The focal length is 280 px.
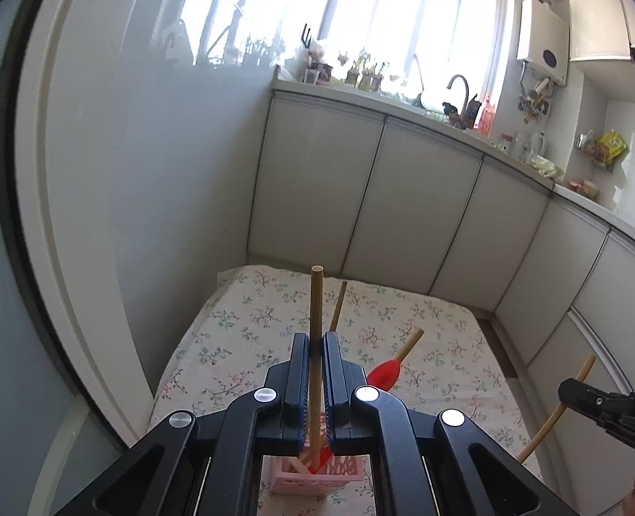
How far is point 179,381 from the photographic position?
0.311m

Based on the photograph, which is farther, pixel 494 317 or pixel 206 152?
pixel 494 317

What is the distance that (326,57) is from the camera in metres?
1.234

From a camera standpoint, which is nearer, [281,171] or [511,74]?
[281,171]

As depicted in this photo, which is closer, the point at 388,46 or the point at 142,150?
the point at 142,150

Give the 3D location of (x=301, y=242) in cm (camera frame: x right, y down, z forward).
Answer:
(-6.5, -6.2, 110.0)

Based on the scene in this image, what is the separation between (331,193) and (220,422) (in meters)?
0.977

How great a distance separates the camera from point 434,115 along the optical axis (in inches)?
45.88

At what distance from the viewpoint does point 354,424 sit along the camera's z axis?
0.225 feet

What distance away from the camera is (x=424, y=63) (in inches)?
48.99

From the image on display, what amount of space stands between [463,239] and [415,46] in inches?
46.80

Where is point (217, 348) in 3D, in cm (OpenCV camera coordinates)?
(-15.5, 13.9, 39.4)

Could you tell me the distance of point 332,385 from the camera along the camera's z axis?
8.3 cm

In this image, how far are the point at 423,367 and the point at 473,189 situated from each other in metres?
0.777

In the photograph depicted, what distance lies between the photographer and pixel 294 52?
3.029 feet

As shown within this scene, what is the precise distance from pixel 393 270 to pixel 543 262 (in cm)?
68.4

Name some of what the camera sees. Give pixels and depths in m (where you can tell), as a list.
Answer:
- floral tablecloth (441, 345): 0.521 m
- wooden chopstick (316, 305)
- red spoon (385, 372): 0.226 m
- pink basket (291, 478): 0.174 m

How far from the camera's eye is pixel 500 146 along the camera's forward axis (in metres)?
1.266
